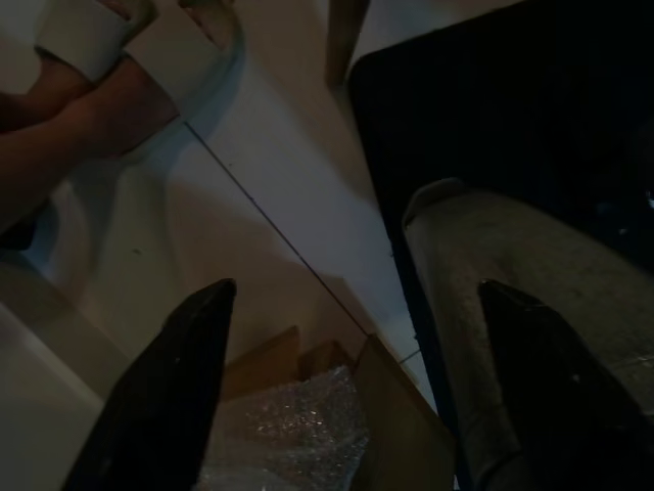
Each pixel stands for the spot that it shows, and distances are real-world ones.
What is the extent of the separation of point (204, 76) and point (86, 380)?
0.454 metres

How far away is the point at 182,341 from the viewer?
78 millimetres

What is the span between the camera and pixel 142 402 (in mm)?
66

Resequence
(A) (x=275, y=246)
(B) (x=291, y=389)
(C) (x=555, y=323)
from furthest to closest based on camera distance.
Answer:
(A) (x=275, y=246), (B) (x=291, y=389), (C) (x=555, y=323)

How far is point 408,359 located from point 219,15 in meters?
0.544

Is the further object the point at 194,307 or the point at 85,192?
the point at 85,192

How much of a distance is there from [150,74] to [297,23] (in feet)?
0.639

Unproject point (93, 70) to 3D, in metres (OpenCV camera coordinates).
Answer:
(-0.283, -0.209, 0.481)

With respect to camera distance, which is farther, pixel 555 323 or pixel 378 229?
pixel 378 229

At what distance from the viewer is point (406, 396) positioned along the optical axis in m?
0.548

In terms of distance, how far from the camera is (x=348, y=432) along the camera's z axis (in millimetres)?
389

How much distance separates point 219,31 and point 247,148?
0.148 metres

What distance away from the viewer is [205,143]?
1.851 ft

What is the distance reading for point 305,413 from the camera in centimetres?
40.8

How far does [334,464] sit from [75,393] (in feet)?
1.399

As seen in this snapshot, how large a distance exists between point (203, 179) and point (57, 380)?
35.2 centimetres

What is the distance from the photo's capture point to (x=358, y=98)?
537mm

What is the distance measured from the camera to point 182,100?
0.510m

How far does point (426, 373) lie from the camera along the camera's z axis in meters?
0.654

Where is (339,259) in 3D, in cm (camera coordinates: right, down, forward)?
(1.4, 2.0, 60.6)

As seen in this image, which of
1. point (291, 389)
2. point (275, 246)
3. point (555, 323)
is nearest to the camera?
point (555, 323)

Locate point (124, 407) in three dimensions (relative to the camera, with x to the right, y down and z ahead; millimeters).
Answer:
(-34, 26, 66)
